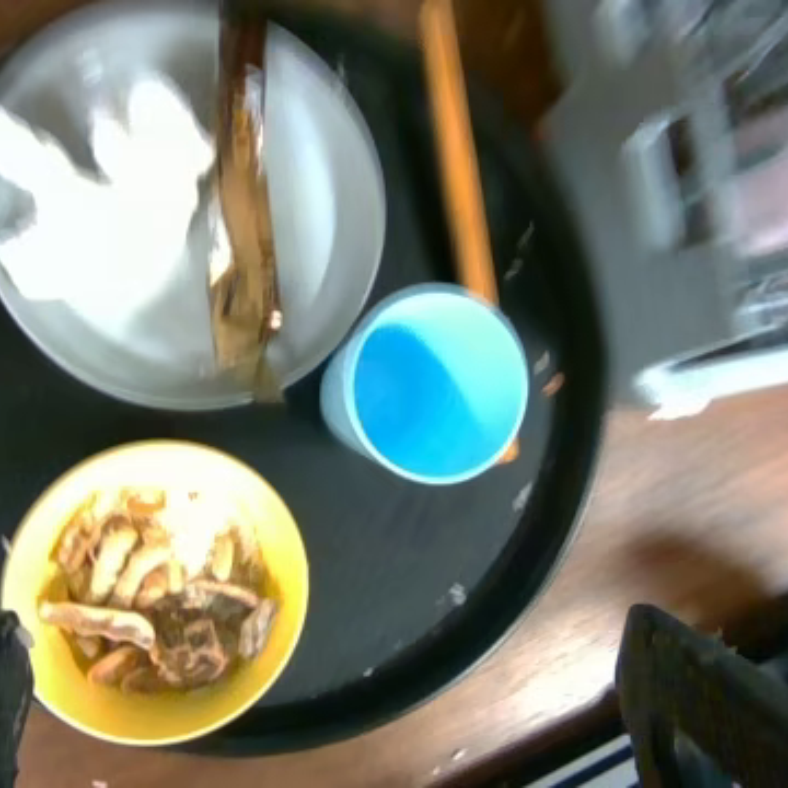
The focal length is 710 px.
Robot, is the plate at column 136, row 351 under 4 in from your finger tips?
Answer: No.
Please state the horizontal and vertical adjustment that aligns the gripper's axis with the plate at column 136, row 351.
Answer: Left 3.6 in, down 2.2 in.
